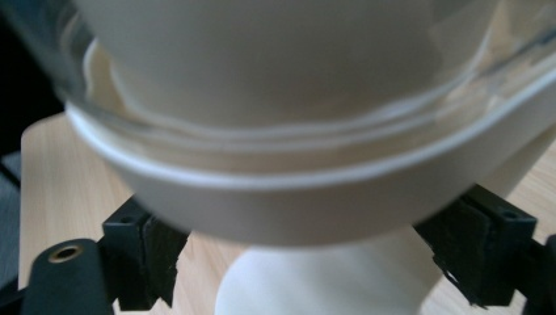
Report the depth value at the spot at (83, 210). Measure in cm. Number only.
Answer:
27.3
Report the depth value at the spot at (51, 229). Measure in cm. Number only.
Answer:
26.1
Report the depth value at the spot at (19, 22). Measure in cm. Number only.
Answer:
18.5
Report the depth value at the spot at (371, 263). Measure in cm. Number only.
Answer:
19.4
Report the depth value at the spot at (151, 250). Measure in cm. Number only.
Answer:
6.7
Report the depth value at the spot at (274, 281). Measure in cm. Number only.
Answer:
19.8
